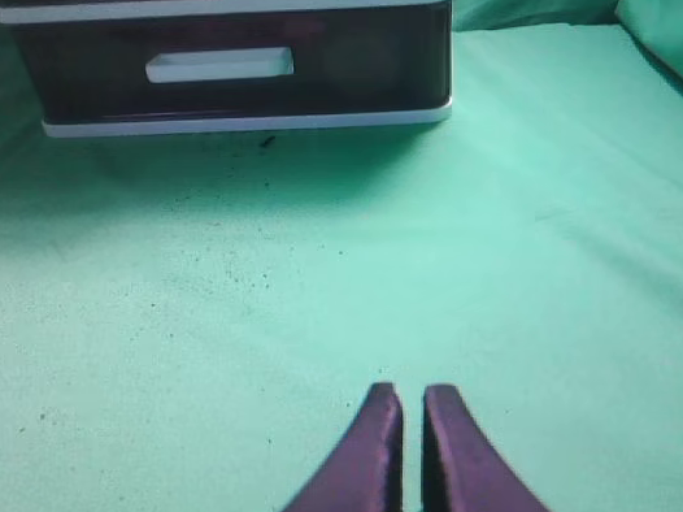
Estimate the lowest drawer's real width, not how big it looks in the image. 77 mm
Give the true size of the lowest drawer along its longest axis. 314 mm
